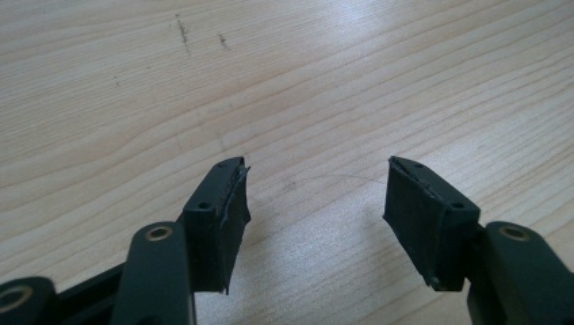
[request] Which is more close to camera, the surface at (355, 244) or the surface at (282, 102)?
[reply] The surface at (355, 244)
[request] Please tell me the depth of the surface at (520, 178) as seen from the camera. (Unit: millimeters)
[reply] 123 mm
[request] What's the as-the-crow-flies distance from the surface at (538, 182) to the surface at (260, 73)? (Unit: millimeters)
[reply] 137 mm
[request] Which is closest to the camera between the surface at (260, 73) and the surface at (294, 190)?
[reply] The surface at (294, 190)
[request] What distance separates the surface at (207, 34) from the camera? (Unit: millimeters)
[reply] 178 mm
